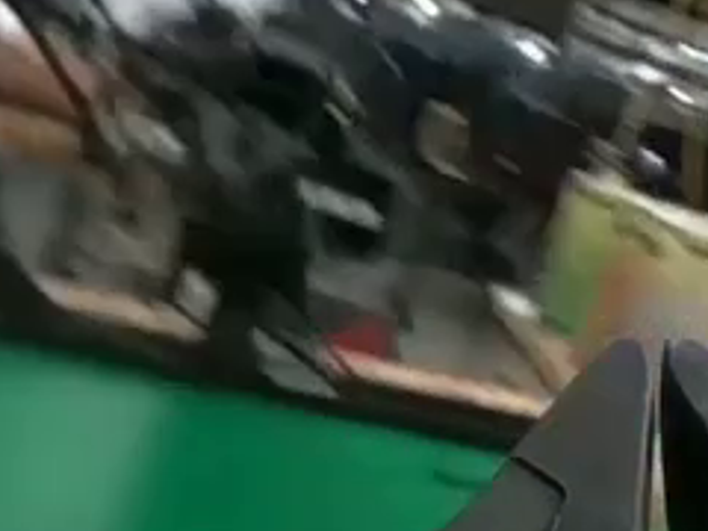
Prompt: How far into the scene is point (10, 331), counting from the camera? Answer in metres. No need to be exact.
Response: 0.76

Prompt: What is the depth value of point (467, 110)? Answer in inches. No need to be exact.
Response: 182

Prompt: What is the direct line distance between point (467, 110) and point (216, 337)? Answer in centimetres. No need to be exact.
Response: 397

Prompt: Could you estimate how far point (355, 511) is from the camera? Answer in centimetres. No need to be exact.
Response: 63

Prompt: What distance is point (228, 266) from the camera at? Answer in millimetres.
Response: 767

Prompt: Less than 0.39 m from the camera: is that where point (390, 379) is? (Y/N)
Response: N

